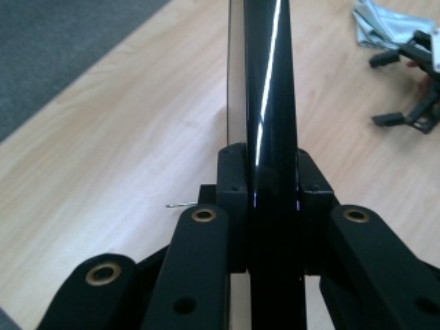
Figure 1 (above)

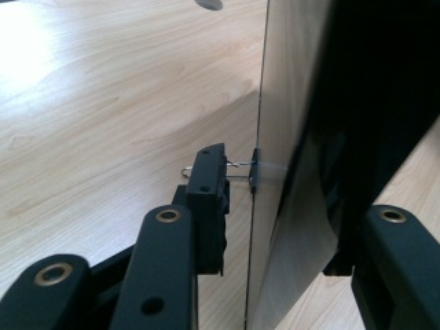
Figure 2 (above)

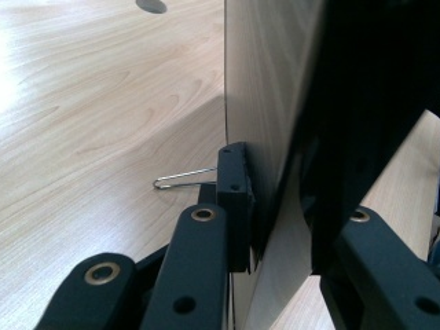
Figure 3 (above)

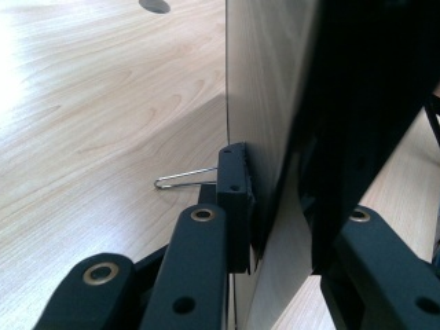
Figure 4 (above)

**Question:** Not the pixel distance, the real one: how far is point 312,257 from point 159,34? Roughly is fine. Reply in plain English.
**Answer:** About 0.43 m apart.

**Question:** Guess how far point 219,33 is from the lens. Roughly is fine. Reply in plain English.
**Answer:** The camera is 0.48 m from point 219,33.

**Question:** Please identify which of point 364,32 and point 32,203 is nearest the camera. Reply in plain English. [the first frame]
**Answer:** Point 32,203 is closer to the camera.

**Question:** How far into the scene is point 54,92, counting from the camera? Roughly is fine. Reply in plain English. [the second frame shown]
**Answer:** About 0.31 m.

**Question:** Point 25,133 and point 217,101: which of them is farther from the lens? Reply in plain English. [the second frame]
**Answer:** Point 217,101 is more distant.

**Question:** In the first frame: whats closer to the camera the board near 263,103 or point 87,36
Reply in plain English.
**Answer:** The closer one is the board near 263,103.

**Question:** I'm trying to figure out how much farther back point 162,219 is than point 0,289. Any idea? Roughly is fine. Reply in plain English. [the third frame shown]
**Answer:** Around 0.06 m, I think.

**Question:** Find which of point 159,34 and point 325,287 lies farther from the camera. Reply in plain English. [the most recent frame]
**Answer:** Probably point 159,34.

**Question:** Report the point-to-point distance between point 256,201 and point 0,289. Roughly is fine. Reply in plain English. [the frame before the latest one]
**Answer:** About 0.21 m apart.

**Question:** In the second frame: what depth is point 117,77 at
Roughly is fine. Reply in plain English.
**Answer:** It's 0.34 m away.

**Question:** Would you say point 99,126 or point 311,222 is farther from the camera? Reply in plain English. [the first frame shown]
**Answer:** Point 99,126, by depth.

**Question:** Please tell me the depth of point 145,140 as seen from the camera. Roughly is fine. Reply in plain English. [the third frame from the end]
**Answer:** Roughly 0.30 m from the viewpoint.

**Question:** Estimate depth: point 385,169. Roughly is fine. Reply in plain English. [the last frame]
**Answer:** Around 0.41 m.

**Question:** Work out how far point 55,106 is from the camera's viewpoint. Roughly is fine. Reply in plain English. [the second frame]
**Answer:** The depth is 0.30 m.

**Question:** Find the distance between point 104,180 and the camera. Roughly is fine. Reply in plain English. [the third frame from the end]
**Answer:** Maybe 0.27 m.

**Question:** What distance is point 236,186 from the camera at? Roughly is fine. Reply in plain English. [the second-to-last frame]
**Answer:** Around 0.09 m.

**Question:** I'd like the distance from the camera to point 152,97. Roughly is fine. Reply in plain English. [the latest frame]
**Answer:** Estimated at 0.35 m.

